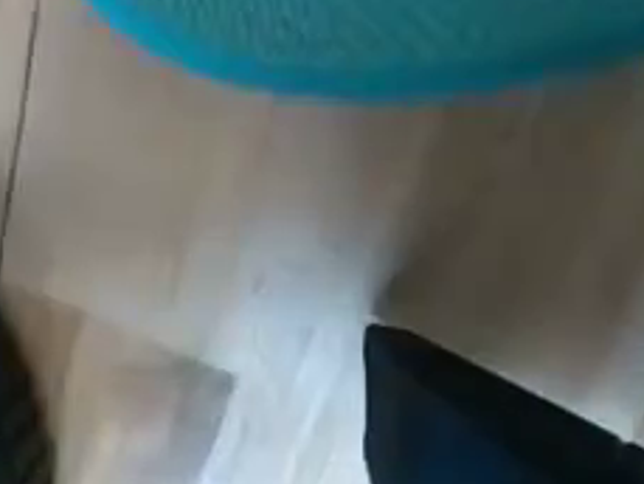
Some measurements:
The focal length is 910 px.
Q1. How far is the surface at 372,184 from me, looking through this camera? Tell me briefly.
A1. Somewhere near 115 millimetres.

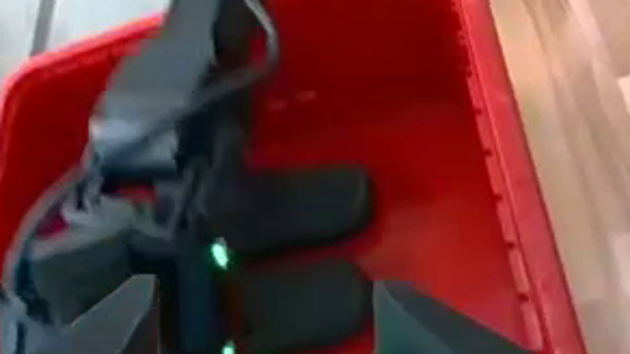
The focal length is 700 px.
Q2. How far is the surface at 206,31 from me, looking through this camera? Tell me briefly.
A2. Somewhere near 363 millimetres.

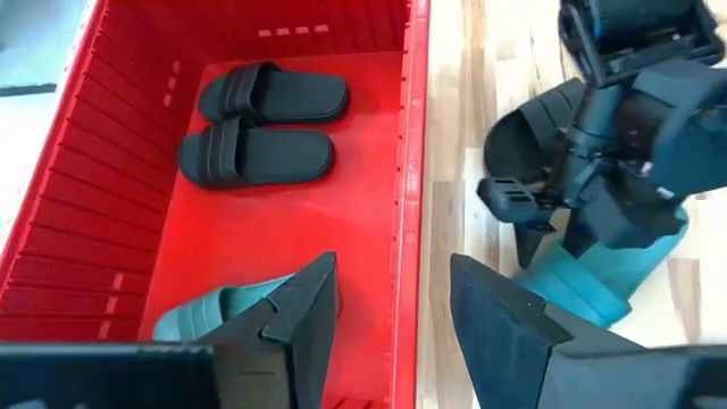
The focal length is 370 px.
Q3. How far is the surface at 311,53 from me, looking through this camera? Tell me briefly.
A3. Somewhere near 614 millimetres.

